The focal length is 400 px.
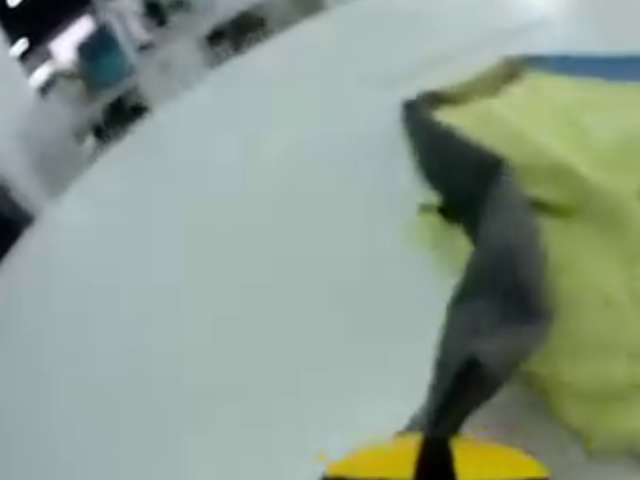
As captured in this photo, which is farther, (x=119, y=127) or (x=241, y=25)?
(x=241, y=25)

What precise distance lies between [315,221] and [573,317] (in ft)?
0.771

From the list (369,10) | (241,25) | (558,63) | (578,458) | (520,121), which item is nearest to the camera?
(578,458)

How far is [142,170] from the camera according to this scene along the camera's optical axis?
0.693 m

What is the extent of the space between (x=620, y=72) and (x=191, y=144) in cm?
63.8

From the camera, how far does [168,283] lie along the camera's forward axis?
41.6 cm

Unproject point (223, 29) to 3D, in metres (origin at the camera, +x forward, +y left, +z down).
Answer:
(4.631, 1.424, -2.692)

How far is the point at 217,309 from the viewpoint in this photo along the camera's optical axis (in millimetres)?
351

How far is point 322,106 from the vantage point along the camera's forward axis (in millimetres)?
525

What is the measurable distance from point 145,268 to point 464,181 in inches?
14.81

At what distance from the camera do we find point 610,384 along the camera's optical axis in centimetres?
16.2

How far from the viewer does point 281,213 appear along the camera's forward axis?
15.67 inches

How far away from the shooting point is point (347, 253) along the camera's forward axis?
0.323 meters

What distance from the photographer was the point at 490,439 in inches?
7.21

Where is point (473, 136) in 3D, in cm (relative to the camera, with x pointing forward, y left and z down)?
(31.8, -12.7, -9.1)

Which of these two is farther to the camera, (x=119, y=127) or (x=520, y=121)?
(x=119, y=127)

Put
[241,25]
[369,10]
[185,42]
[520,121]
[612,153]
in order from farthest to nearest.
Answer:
[241,25]
[185,42]
[369,10]
[520,121]
[612,153]

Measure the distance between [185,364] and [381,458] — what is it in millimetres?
273

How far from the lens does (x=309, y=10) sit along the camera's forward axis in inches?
99.58

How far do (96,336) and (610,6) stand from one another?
2.958 feet

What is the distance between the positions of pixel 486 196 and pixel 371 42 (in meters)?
0.489

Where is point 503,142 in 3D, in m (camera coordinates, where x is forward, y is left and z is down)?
(0.295, -0.145, -0.083)
